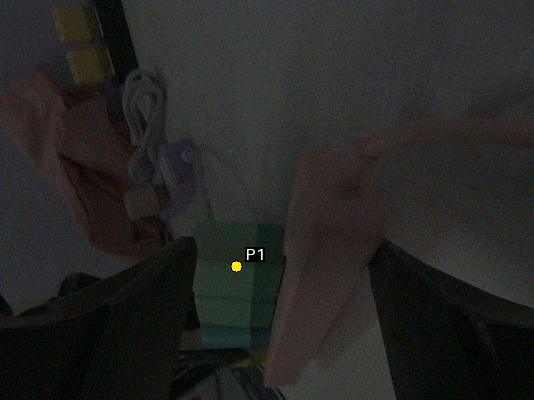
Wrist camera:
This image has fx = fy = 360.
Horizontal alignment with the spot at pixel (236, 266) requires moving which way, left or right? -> Left
